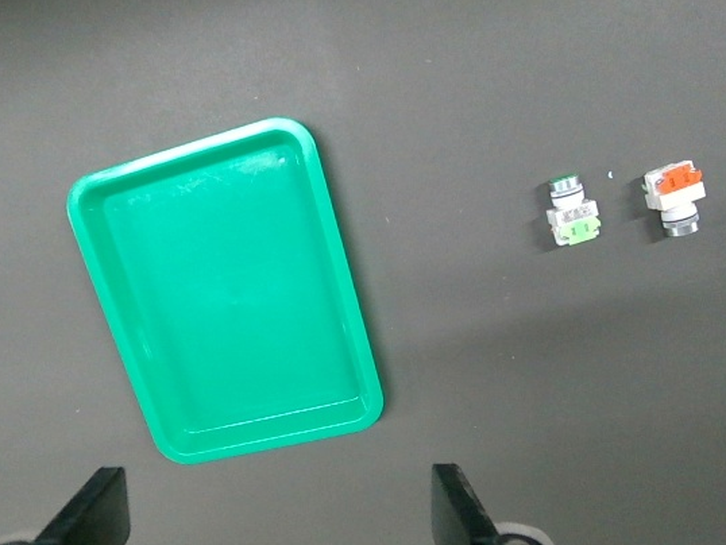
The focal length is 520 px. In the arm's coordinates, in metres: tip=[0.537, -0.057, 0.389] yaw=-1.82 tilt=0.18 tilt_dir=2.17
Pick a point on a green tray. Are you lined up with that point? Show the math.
Green tray: pixel (209, 236)
Going straight down, the gripper lands at: (348, 282)
Gap right in the picture ~ -0.146 m
Gap up in the picture ~ 0.044 m
Picture right, in the arm's axes = (cos(yaw), sin(yaw)) = (cos(-1.82), sin(-1.82)) = (-0.247, -0.969)
Picture up, in the arm's axes = (-sin(yaw), cos(yaw)) = (0.969, -0.247)
Move = gap right * picture right + gap up * picture up = -0.146 * (-0.247, -0.969) + 0.044 * (0.969, -0.247) = (0.079, 0.131) m
Goal = tip + move = (0.537, -0.057) + (0.079, 0.131) = (0.616, 0.074) m
Length of the move = sqrt(0.079**2 + 0.131**2) = 0.153 m
Lined up (within 0.02 m)? 0.153 >= 0.02, so no
